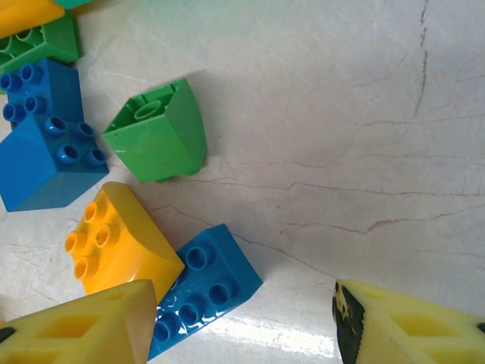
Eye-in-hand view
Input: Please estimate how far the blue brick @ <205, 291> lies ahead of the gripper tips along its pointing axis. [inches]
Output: 0.7 in
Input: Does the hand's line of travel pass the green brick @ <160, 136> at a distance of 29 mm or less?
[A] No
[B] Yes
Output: [A] No
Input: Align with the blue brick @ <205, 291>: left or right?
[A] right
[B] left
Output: [B] left
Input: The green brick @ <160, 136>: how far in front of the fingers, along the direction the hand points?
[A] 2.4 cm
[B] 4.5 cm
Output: [B] 4.5 cm
